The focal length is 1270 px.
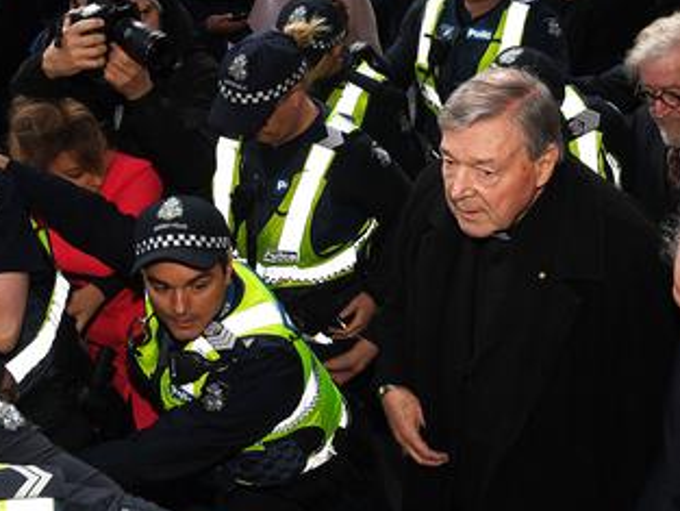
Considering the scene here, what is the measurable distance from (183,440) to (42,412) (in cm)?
77

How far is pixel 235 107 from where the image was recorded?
3.97 metres

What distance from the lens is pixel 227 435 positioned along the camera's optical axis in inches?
126

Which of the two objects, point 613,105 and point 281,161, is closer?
point 281,161

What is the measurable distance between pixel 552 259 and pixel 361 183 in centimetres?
99

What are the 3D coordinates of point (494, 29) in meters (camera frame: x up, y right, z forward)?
(0.93, 0.64, 5.21)

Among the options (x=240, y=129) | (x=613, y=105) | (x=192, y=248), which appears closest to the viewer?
(x=192, y=248)

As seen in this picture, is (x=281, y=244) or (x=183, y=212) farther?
(x=281, y=244)

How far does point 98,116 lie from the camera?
15.8 ft

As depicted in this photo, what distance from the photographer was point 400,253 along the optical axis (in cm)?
365

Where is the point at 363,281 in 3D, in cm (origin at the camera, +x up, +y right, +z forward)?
(-9, 8, 419)

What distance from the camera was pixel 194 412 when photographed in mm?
3222

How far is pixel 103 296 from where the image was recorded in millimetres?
4251

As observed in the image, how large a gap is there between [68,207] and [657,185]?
197 cm

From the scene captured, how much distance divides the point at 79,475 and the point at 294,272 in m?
1.58

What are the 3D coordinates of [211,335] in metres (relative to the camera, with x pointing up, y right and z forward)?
(-0.21, -0.33, 3.29)

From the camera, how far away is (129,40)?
4395mm

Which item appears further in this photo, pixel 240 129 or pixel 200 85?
pixel 200 85

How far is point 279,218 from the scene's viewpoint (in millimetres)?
4049

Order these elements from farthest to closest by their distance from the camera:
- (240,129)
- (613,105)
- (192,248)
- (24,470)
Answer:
(613,105) > (240,129) > (192,248) > (24,470)

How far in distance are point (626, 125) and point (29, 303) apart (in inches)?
86.4

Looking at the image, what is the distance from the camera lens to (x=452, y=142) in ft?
10.4

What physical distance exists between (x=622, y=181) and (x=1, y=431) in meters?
2.59
